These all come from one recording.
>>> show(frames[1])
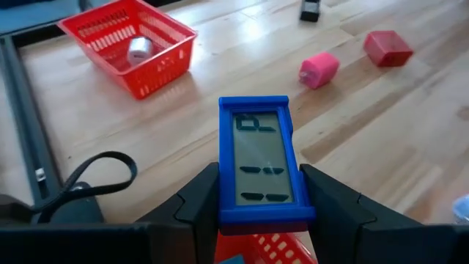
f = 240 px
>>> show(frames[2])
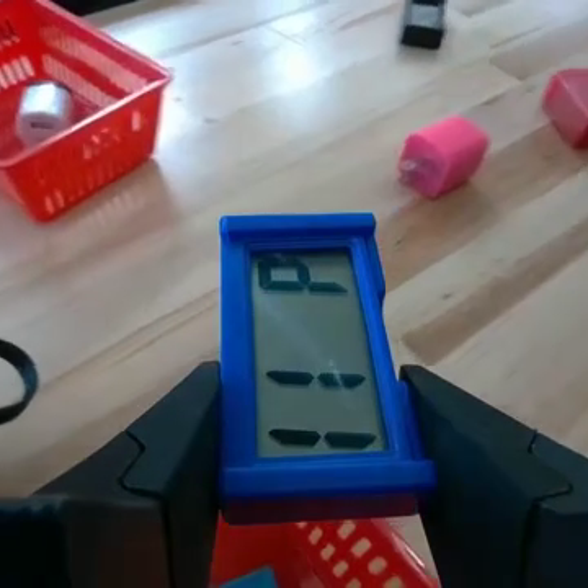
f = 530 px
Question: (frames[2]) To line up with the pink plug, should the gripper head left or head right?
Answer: right

